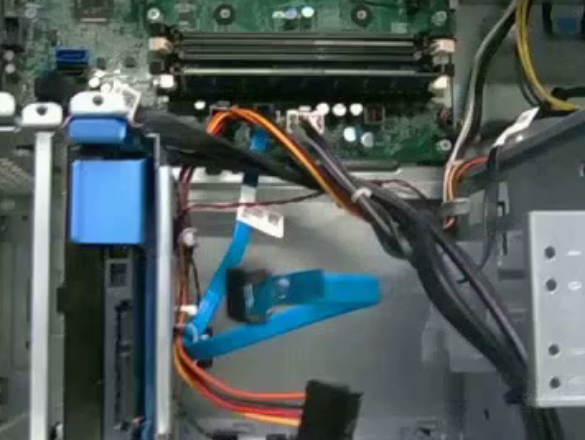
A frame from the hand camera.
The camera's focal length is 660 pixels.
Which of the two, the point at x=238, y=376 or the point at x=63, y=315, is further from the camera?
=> point at x=238, y=376
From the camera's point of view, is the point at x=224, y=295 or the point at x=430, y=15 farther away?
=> point at x=430, y=15
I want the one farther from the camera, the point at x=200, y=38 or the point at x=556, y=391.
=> point at x=200, y=38
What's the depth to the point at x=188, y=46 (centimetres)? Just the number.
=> 34.6
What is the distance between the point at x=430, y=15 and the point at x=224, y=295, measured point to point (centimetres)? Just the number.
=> 19.9
